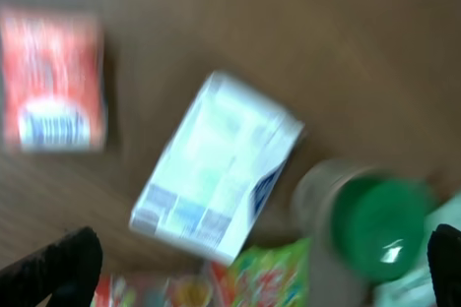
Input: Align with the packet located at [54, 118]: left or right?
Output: left
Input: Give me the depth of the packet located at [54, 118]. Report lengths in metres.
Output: 0.173 meters
